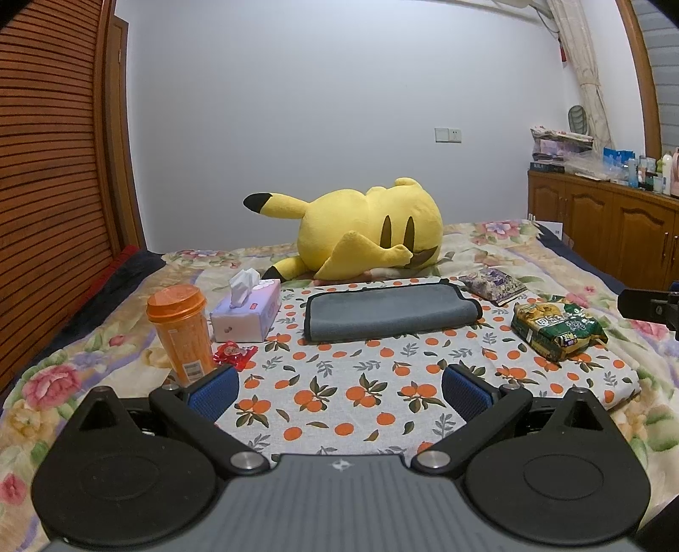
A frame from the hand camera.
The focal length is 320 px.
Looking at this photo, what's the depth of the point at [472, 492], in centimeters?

5 cm

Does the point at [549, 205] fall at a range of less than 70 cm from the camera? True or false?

false

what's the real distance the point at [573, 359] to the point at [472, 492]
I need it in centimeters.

47 cm

